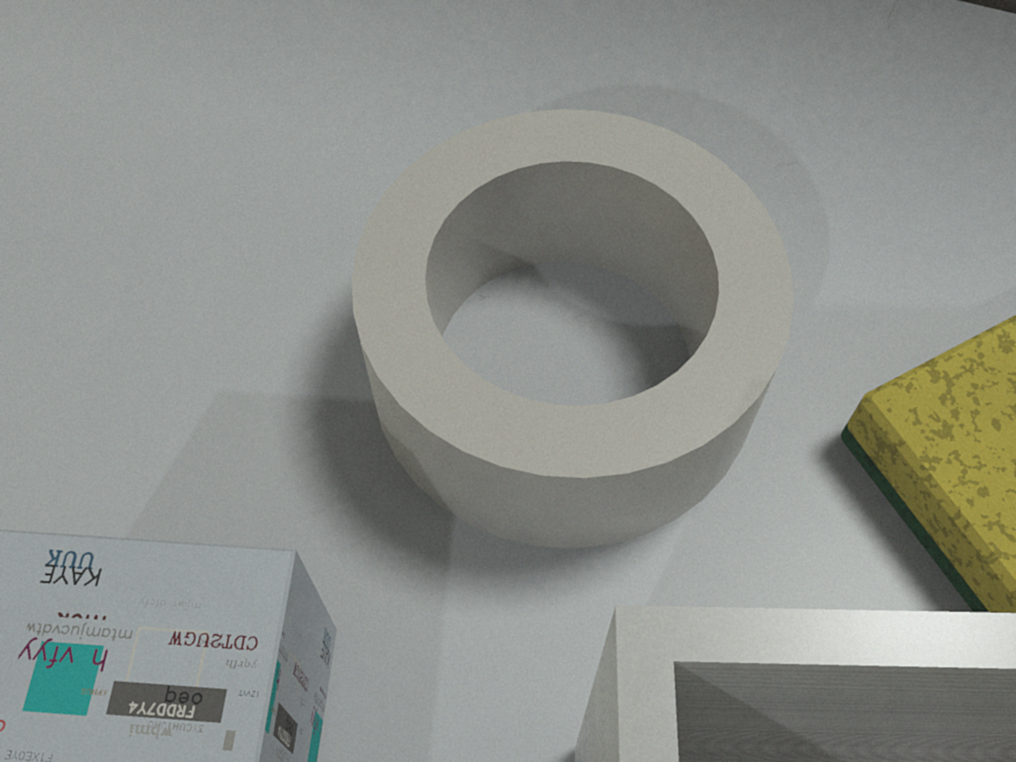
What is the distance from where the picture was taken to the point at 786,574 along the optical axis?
0.291m

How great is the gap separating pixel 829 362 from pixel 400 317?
13.3 cm

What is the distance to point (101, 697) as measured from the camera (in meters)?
0.214

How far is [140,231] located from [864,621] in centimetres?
26.5

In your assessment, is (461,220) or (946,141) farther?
(946,141)

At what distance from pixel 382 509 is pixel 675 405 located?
9.0cm

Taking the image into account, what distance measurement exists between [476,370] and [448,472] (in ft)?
0.179

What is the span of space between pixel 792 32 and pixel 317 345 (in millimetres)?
206

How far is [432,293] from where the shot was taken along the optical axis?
298 mm

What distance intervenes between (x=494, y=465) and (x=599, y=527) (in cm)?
4.2

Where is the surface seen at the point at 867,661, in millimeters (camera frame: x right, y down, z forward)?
(53, 42, 160)

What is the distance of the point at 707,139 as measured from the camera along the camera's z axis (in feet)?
1.194

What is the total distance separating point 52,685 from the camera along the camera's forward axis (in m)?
0.215

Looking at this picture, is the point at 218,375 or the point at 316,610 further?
the point at 218,375

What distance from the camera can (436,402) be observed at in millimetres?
262

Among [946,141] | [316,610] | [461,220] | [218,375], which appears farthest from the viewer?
[946,141]

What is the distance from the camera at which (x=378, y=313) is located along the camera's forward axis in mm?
274

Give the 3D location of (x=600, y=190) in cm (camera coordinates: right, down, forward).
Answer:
(2.6, -5.4, 30.7)

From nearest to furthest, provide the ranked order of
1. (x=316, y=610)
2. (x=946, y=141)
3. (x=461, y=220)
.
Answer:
(x=316, y=610)
(x=461, y=220)
(x=946, y=141)

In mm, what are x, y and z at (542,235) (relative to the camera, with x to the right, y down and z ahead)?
(10, -44, 327)

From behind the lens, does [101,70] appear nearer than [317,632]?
No

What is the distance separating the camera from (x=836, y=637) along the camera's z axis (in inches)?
6.36

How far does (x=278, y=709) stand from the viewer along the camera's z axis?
222 millimetres
